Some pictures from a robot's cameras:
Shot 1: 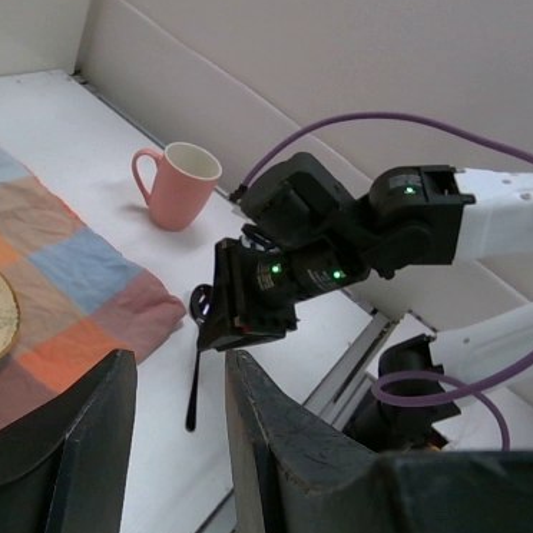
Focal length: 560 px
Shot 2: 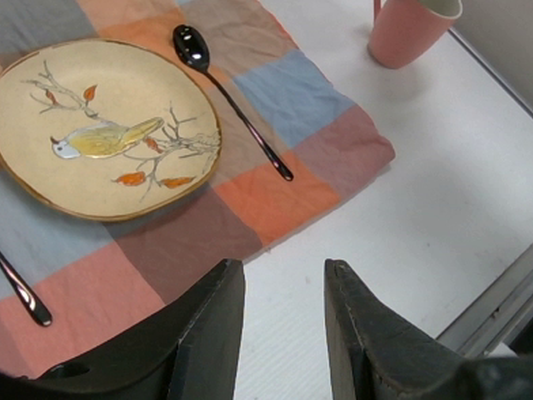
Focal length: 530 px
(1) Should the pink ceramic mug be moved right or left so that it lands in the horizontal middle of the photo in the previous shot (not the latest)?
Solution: right
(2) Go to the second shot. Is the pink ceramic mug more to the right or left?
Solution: right
